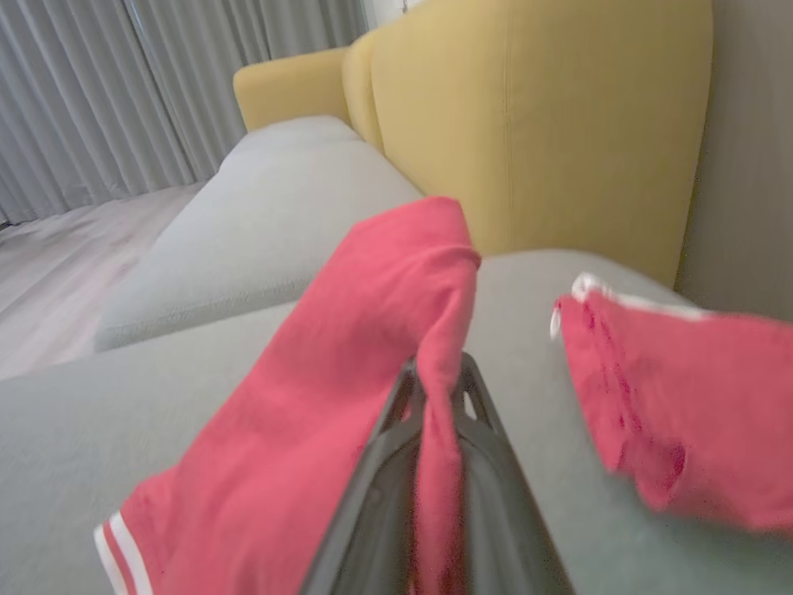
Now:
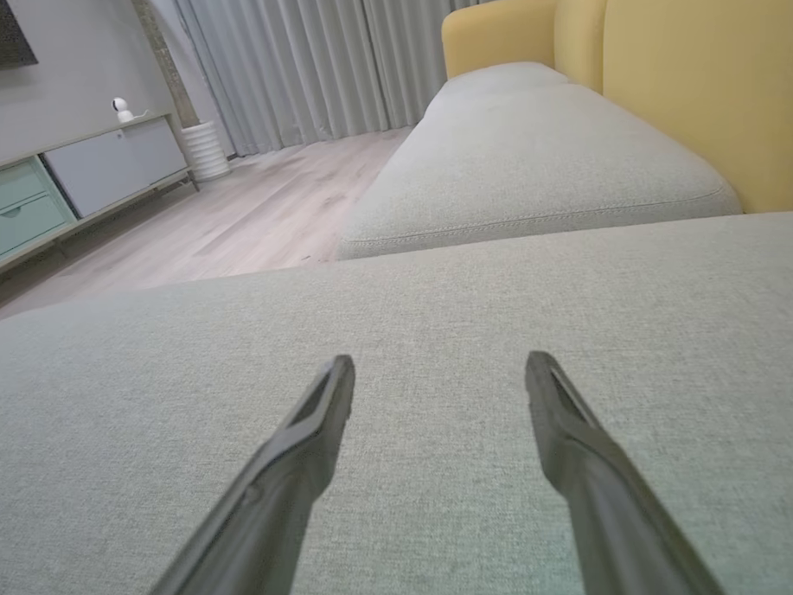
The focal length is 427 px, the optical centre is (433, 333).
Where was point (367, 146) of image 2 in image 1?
[169, 202]
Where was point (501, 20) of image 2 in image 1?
[291, 76]
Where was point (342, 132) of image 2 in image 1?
[139, 189]
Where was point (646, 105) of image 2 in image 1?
[409, 162]
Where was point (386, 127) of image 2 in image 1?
[192, 180]
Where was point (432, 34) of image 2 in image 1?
[227, 86]
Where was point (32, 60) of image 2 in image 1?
out of view
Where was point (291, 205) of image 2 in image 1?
[79, 277]
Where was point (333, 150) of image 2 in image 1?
[130, 209]
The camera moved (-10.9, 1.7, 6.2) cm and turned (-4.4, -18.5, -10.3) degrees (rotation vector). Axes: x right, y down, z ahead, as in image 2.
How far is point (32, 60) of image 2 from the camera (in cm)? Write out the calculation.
Same point in image 1: out of view, so can't triangulate
Depth by eye ~ 203.8 cm
